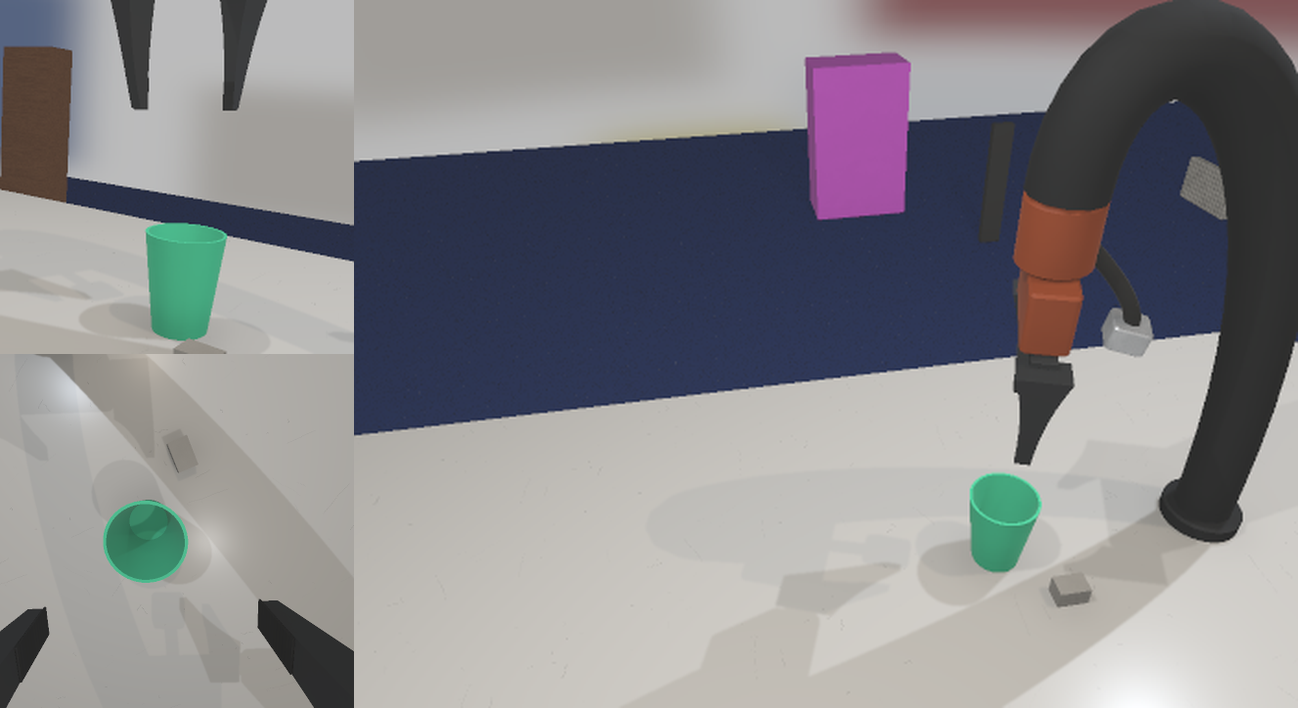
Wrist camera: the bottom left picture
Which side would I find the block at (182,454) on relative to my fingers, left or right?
right
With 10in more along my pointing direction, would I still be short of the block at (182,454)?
no
